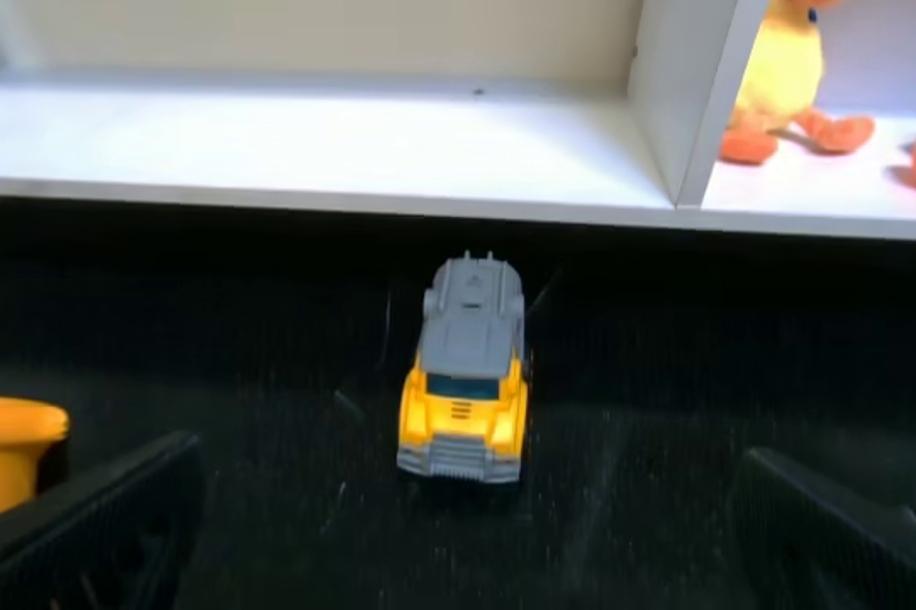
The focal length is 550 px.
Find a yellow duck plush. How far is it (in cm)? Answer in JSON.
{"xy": [784, 70], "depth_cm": 32.1}
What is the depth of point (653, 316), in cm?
36.2
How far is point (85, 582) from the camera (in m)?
0.070
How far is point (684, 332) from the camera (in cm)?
35.0
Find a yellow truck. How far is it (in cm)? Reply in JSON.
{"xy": [463, 392], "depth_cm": 24.3}
